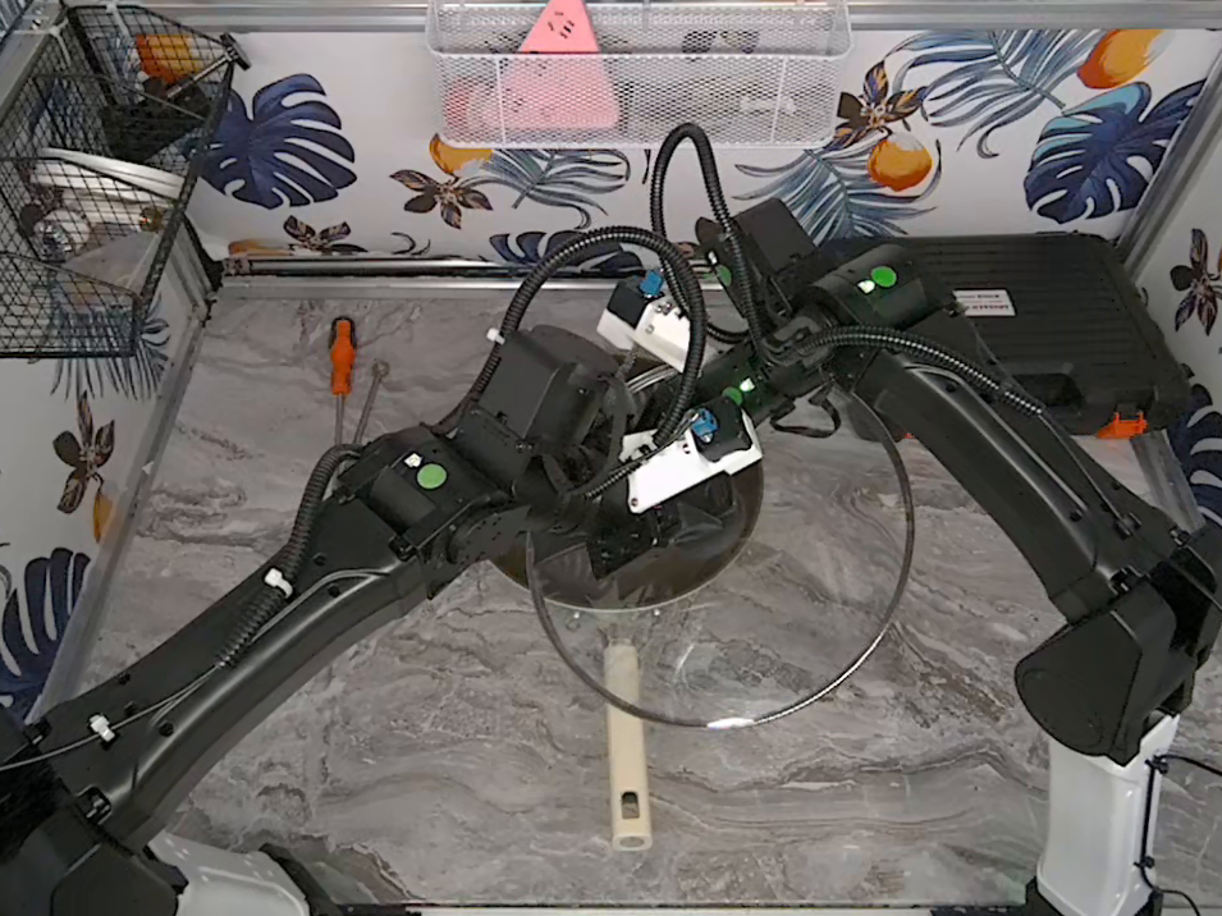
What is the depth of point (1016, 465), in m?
0.519
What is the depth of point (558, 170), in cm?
113.5
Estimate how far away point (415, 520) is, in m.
0.494
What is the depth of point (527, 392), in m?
0.538
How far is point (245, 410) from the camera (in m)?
1.127
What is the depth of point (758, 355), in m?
0.655
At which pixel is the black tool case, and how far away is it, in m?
(1065, 301), 1.134 m
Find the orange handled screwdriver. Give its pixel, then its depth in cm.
(343, 352), 115.0 cm
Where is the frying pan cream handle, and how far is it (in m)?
(622, 668), 0.833 m
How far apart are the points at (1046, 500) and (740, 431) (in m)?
0.175
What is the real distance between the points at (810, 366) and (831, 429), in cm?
12.4
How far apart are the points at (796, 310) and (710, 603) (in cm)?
46.7
